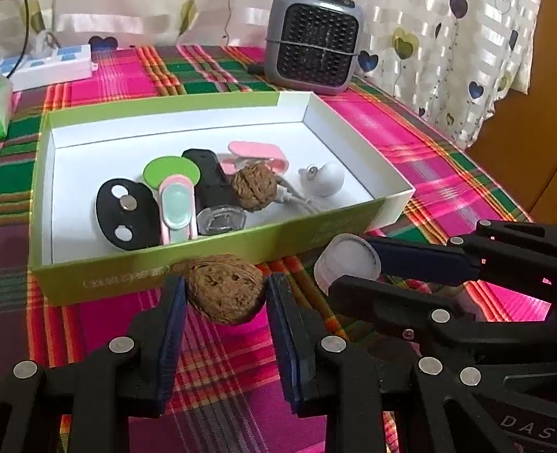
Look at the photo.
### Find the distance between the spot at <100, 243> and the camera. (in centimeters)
Somewhere near 16.6 centimeters.

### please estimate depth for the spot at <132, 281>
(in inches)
Close to 5.7 inches.

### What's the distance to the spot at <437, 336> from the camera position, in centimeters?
Around 9.7 centimeters.

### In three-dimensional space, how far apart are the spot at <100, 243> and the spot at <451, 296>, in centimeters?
About 23.3 centimeters.

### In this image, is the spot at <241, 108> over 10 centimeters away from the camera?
yes

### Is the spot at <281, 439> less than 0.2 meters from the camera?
yes

